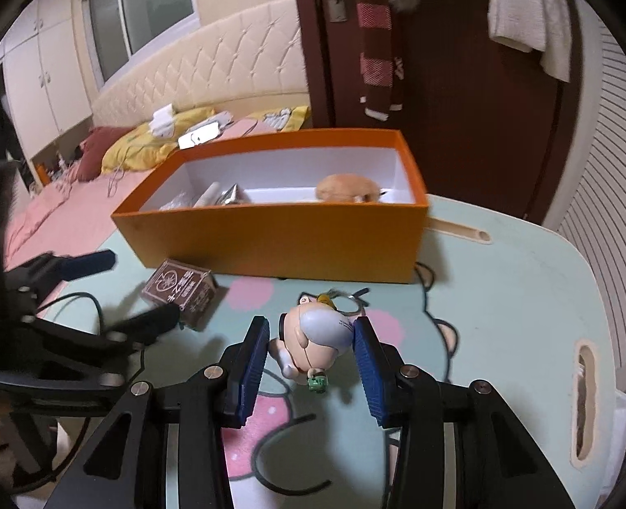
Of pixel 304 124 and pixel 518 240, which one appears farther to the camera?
pixel 304 124

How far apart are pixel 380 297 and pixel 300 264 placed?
0.189 ft

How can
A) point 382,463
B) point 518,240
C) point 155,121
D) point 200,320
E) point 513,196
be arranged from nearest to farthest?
point 382,463 < point 200,320 < point 518,240 < point 513,196 < point 155,121

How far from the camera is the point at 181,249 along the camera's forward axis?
0.568 feet

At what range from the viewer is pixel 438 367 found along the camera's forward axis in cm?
12.3

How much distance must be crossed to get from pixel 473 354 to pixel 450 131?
64.1 centimetres

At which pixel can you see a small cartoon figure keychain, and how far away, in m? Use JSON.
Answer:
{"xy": [316, 339], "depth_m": 0.101}

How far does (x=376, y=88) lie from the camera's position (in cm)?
48.5

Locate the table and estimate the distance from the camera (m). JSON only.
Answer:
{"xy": [515, 313], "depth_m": 0.135}

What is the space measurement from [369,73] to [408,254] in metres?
0.533

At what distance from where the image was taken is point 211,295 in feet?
0.557

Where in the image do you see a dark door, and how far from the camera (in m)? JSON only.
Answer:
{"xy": [454, 87], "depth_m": 0.458}

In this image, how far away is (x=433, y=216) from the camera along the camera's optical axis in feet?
0.704

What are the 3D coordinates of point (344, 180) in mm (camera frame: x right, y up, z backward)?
(25, 58, -194)

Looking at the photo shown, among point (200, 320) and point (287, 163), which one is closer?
point (200, 320)

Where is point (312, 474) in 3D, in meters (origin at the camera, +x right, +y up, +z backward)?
(0.001, -0.109, -0.089)

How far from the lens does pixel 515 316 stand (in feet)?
0.438

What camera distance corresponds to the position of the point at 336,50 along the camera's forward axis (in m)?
0.523

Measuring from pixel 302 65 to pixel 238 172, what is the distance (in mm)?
577

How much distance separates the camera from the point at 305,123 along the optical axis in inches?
27.66
